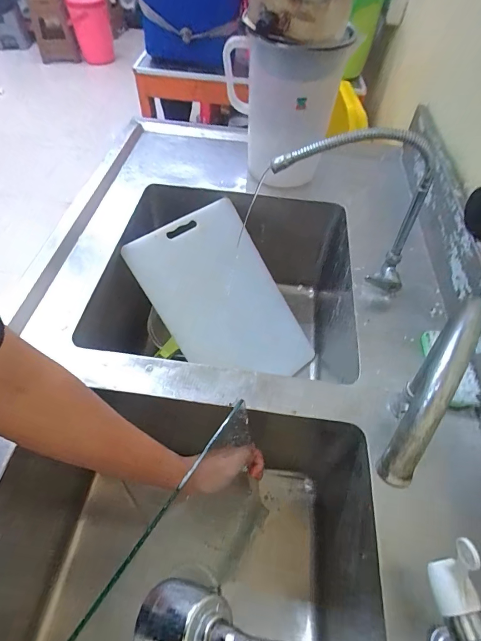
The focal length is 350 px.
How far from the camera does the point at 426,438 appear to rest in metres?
0.198

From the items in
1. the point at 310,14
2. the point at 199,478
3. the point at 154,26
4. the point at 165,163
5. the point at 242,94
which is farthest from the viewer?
the point at 154,26

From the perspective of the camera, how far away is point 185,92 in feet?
3.943

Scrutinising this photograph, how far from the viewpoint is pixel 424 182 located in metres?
0.494

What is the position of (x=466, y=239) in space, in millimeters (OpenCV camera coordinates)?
(365, -130, 568)

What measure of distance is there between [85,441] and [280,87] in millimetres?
733

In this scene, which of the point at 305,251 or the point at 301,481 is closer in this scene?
the point at 301,481

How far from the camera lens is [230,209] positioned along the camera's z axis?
0.816 meters

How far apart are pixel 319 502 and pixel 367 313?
38.0 centimetres

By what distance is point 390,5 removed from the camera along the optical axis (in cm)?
106.7

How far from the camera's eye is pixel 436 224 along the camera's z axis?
0.680 meters

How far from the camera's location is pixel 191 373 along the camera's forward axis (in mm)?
527

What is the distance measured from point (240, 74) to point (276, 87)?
0.104m

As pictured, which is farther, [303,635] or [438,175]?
[438,175]

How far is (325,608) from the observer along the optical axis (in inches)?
23.63

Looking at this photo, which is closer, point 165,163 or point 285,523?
point 285,523

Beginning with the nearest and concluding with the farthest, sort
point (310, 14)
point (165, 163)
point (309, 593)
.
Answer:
point (310, 14), point (309, 593), point (165, 163)

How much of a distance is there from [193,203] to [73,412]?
0.575m

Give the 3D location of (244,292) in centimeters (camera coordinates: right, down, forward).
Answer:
(0.9, -6.1, 77.5)

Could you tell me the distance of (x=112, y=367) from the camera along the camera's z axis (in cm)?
51.7

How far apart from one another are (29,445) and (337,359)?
73.9 cm

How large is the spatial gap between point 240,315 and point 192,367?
273mm

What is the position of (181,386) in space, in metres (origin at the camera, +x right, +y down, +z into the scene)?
(-0.085, 0.096, 0.511)
